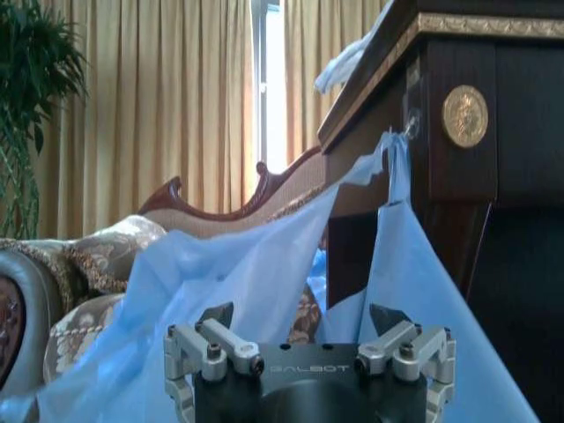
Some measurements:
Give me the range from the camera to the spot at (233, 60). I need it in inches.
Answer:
103.7 in
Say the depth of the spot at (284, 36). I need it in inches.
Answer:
105.6 in
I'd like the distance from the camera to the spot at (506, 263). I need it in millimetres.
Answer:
291 mm
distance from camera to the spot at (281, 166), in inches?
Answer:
104.7 in
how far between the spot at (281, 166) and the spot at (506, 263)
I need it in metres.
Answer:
2.413 m
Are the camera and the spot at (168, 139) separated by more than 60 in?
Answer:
Yes
